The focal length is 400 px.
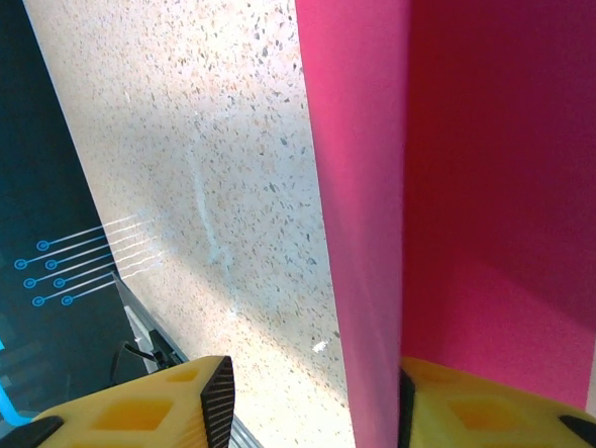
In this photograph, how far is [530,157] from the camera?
0.087 meters

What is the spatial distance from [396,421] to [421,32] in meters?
0.090

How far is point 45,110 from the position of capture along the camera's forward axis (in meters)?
0.629

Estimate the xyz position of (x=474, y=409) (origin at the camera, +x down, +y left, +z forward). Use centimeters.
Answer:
(3.3, -3.1, 6.9)

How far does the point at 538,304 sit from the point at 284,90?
11.2 centimetres

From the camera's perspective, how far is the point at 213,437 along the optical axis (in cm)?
7.8

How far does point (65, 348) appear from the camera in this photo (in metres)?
0.729

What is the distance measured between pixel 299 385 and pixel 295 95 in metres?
0.171

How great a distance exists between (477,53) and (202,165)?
0.180 m

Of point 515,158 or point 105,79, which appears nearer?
point 515,158

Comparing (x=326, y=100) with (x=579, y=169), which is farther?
(x=326, y=100)

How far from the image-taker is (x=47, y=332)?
0.705 meters

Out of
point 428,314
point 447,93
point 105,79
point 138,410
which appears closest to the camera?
point 138,410

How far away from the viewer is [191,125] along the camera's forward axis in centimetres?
23.3

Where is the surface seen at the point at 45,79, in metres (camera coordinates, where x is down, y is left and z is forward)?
(-0.227, 0.396, 0.620)

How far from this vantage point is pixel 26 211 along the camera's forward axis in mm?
647

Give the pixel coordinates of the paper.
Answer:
(501,183)

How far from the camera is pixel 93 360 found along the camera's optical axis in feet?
2.513
